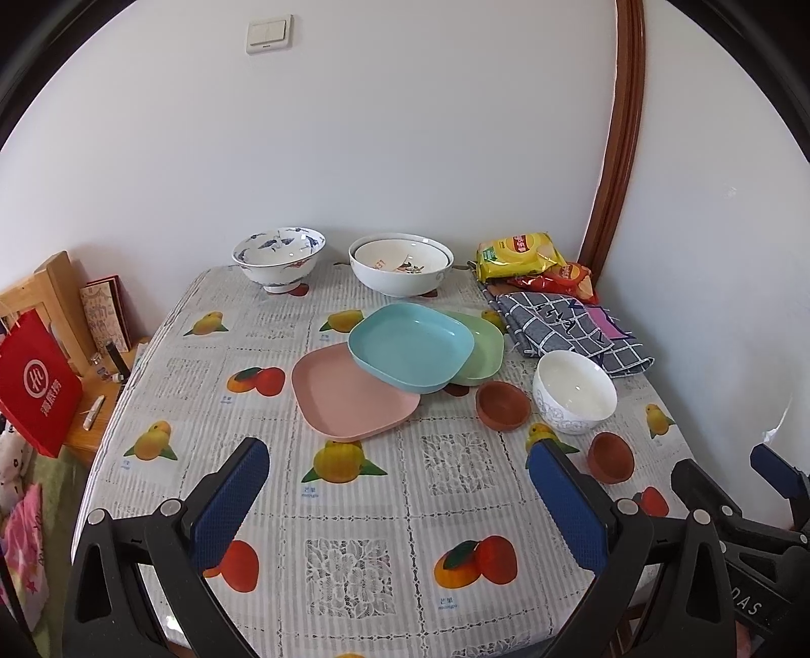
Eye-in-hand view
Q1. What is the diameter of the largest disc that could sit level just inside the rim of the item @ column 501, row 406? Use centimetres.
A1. 6.1

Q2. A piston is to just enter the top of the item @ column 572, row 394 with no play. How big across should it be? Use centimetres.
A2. 11.5

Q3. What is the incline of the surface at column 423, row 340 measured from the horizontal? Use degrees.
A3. 9

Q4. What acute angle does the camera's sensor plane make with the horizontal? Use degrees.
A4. 52

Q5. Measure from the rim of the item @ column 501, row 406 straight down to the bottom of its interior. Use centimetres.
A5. 1.8

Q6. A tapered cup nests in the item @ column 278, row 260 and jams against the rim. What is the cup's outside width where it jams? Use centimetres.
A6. 16.6

